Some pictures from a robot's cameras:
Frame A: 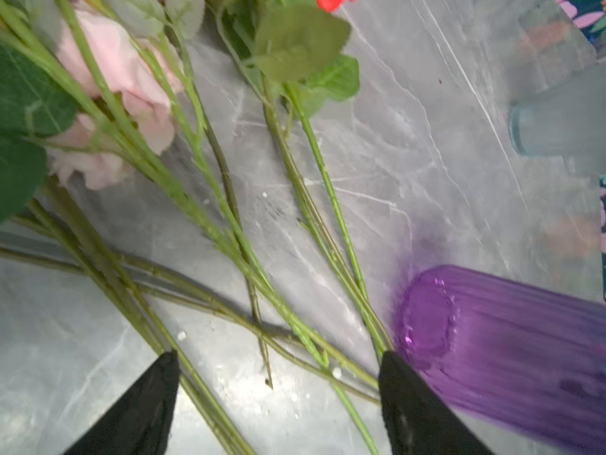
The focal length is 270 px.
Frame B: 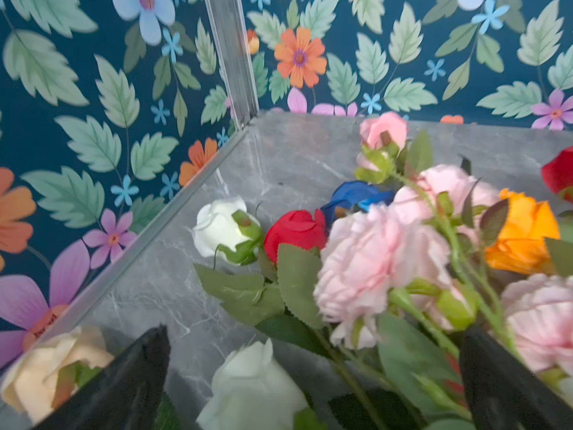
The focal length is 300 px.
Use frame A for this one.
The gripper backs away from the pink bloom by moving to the right.
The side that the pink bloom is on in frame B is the right.
